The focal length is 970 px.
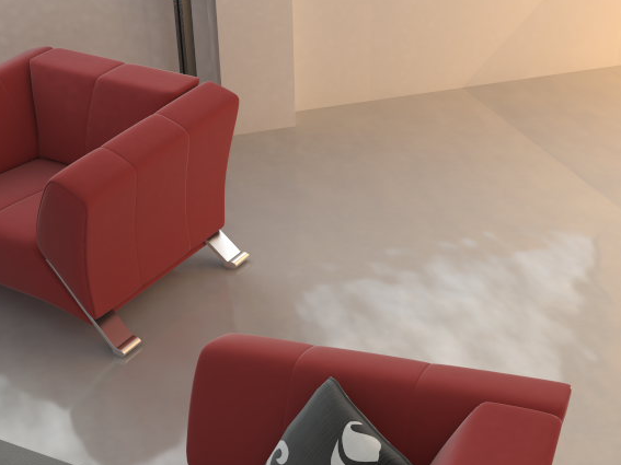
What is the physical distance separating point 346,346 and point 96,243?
977 millimetres

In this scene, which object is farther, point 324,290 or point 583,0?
point 583,0

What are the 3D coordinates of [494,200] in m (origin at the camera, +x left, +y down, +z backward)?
(-0.87, -0.15, -4.58)

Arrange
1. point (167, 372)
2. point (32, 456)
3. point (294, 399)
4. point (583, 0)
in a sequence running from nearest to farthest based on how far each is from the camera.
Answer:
point (294, 399) → point (32, 456) → point (167, 372) → point (583, 0)

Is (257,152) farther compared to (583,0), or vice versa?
(583,0)

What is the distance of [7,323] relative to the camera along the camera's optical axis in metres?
3.75

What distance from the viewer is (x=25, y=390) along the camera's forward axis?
11.1 feet

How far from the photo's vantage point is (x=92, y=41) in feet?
16.4

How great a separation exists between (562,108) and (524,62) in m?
0.51

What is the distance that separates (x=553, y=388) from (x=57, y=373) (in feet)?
6.34

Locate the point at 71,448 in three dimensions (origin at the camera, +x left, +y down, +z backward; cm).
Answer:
(77, 70, -312)

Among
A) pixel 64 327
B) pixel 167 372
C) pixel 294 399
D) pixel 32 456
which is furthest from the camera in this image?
pixel 64 327

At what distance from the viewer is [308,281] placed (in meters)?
3.98

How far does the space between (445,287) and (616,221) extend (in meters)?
0.99

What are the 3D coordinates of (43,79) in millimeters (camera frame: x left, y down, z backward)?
(1120, -641, -4127)

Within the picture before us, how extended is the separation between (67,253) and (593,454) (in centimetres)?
189

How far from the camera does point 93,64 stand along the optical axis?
412cm

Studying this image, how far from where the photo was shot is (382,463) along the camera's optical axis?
2030mm

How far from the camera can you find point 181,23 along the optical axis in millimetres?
4912

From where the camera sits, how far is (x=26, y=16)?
4.85m

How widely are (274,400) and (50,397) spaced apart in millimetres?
1290

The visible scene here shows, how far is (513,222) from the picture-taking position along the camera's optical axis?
14.4 feet

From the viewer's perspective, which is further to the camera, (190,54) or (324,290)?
(190,54)
